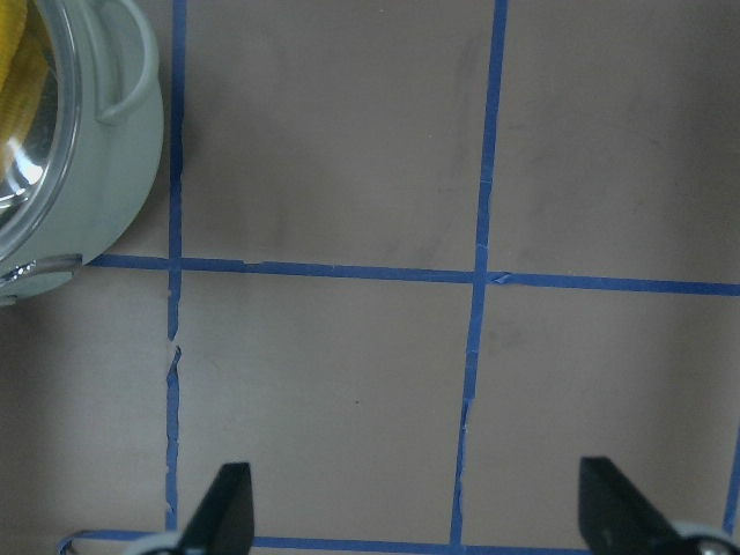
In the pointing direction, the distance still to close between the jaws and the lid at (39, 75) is 228 millimetres.
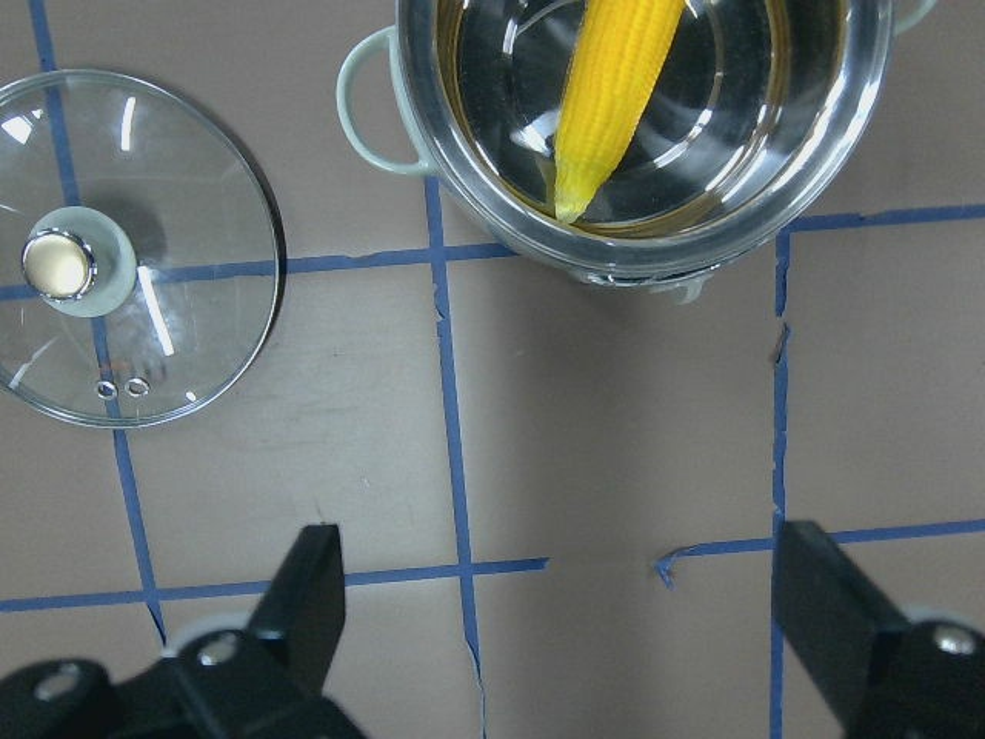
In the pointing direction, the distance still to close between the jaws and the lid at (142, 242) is 335 millimetres.
